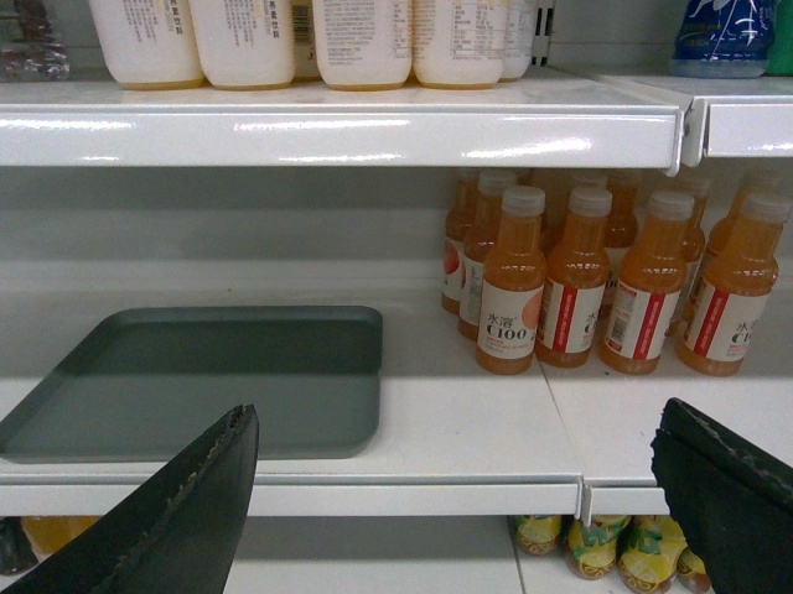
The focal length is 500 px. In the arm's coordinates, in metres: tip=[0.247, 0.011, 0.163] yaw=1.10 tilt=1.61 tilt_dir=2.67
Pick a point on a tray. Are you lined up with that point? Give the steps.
Tray: at (295, 390)
Going straight down, the gripper lands: below the picture
Error right in the picture ≈ -0.125 m
Error up in the picture ≈ 0.325 m
Picture right, in the arm's axes = (cos(yaw), sin(yaw)) = (cos(1.10), sin(1.10)) = (0.454, 0.891)
Picture up, in the arm's axes = (-sin(yaw), cos(yaw)) = (-0.891, 0.454)
Move = error right × picture right + error up × picture up = -0.125 × (0.454, 0.891) + 0.325 × (-0.891, 0.454) = (-0.346, 0.036) m
Goal = tip + move = (0.247, 0.011) + (-0.346, 0.036) = (-0.099, 0.047) m
Length of the move = √((-0.346)² + 0.036²) = 0.348 m
Lined up (within 0.02 m)? 0.348 ≥ 0.02, so no
